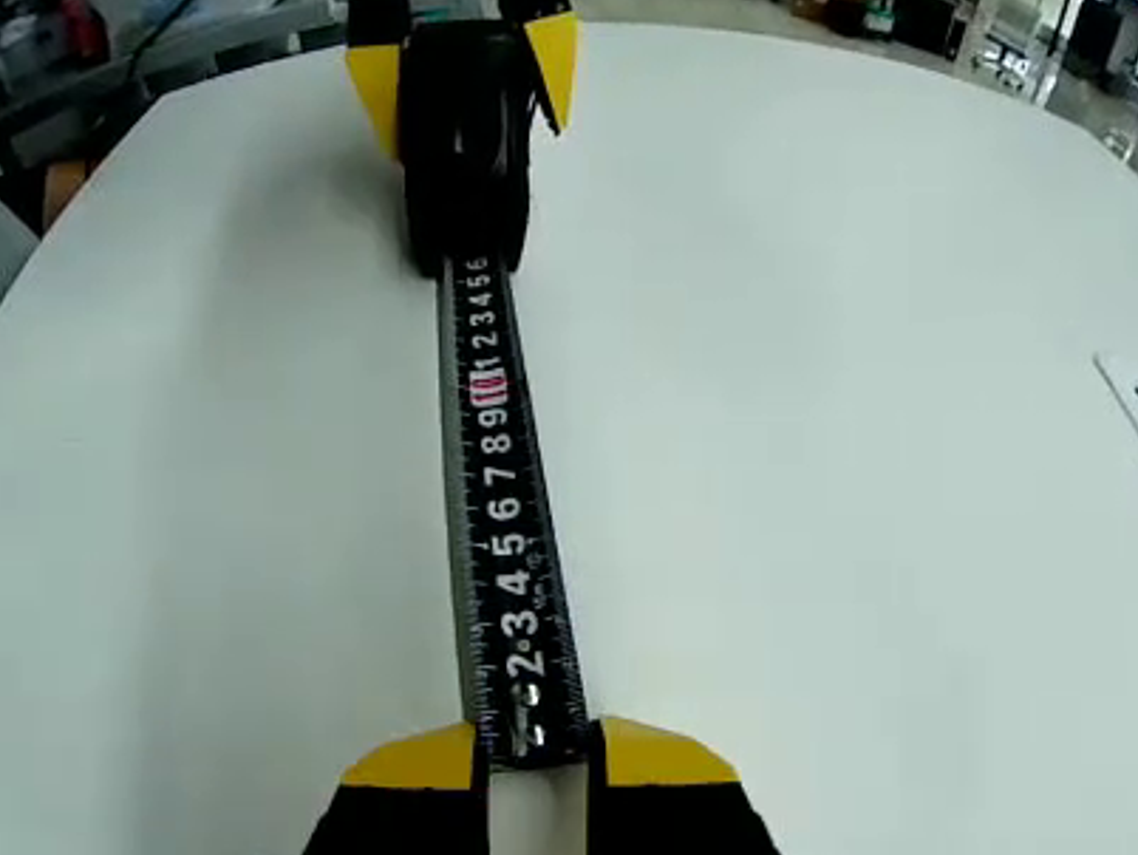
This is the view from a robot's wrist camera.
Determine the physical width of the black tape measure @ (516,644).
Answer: 2.3 centimeters, roughly.
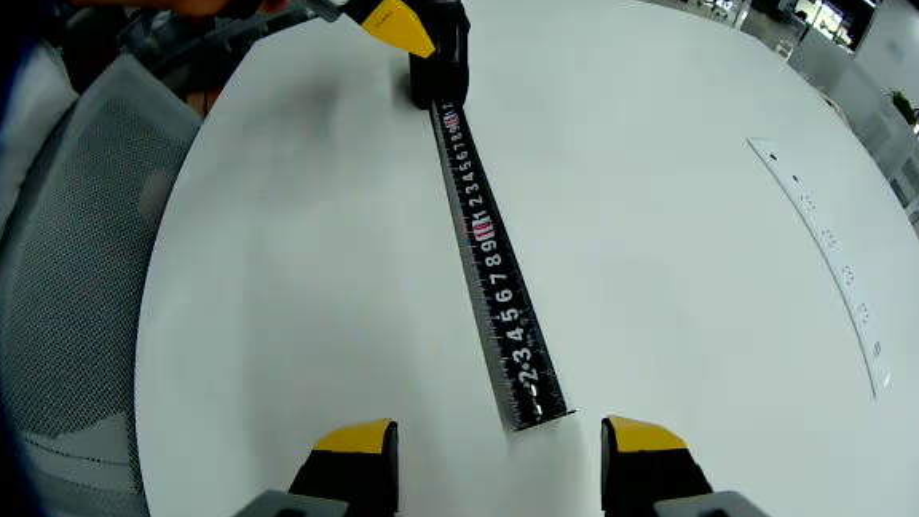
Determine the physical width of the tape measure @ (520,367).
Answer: 2.7 centimeters, roughly.
